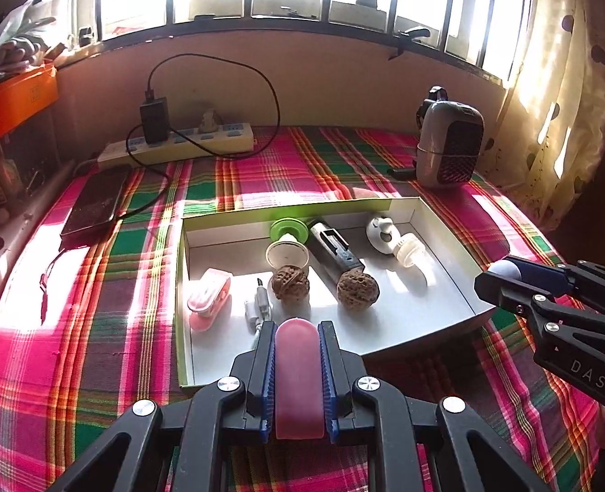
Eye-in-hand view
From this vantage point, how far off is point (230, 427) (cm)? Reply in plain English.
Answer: The estimated depth of point (230, 427) from the camera is 6.1 centimetres.
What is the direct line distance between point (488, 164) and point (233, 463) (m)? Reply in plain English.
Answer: Measured in 3D, the distance from point (488, 164) to point (233, 463) is 0.887 metres.
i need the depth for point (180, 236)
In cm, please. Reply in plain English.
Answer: The camera sees point (180, 236) at a depth of 20.4 centimetres.
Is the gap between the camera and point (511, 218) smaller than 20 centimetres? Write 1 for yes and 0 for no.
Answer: 0
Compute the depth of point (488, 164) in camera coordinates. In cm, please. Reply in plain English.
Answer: The distance from the camera to point (488, 164) is 67.0 centimetres.
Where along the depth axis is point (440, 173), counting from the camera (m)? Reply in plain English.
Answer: The camera sees point (440, 173) at a depth of 0.347 metres.
